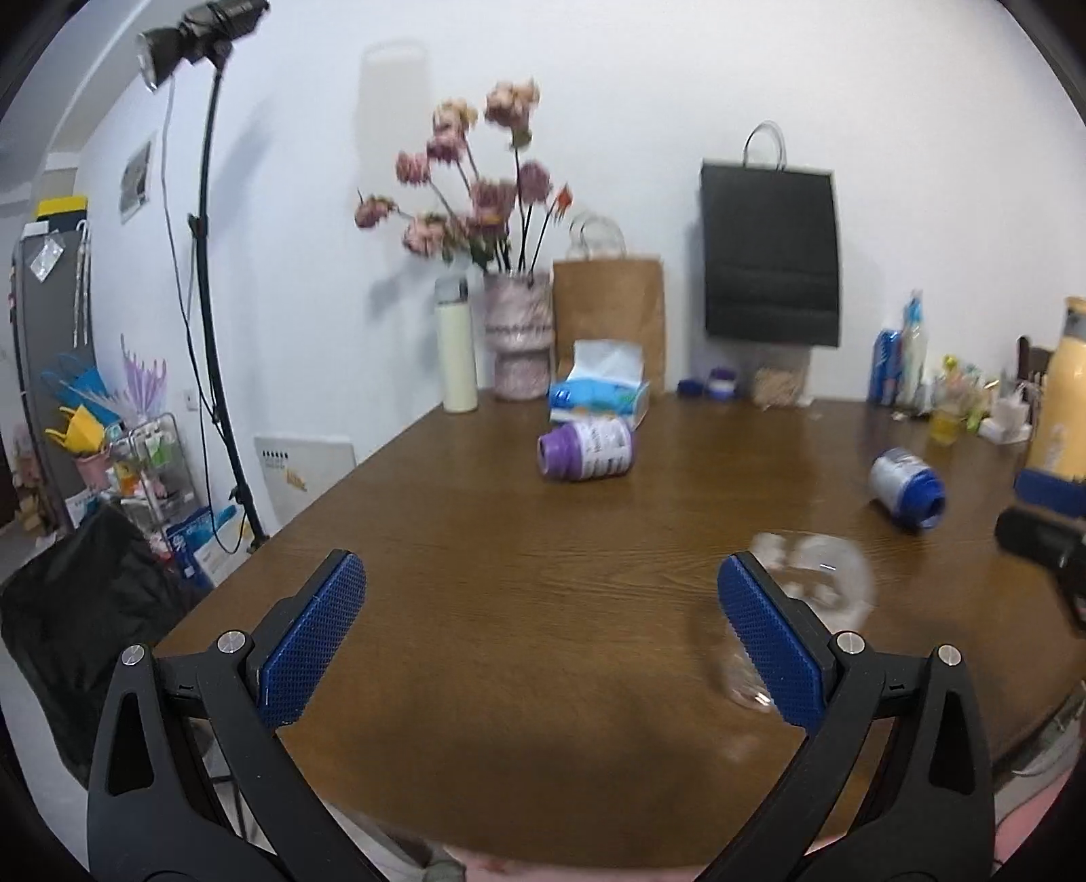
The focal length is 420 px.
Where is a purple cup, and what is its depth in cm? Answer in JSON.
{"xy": [588, 450], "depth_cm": 43.2}
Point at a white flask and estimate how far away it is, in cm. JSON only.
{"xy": [457, 353], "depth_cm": 69.0}
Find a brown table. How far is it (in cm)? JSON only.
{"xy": [489, 584], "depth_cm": 30.2}
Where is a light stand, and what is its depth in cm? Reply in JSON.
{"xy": [203, 273], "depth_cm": 56.6}
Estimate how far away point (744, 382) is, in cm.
77.2
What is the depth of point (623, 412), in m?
0.588
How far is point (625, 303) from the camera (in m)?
0.726
